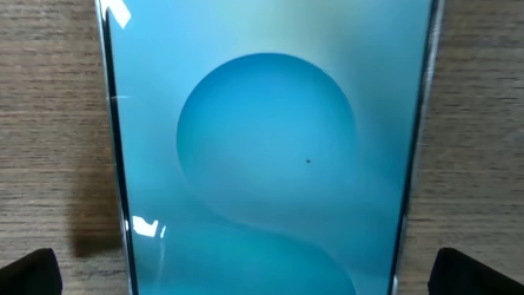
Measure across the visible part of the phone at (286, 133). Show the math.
Actual size ≈ 7.6 cm
Edges: (113, 133), (418, 133)
Size in pixels = 418 − 113 = 305 px
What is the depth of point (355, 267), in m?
0.11
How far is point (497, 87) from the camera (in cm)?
9.5
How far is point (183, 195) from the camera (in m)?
0.10
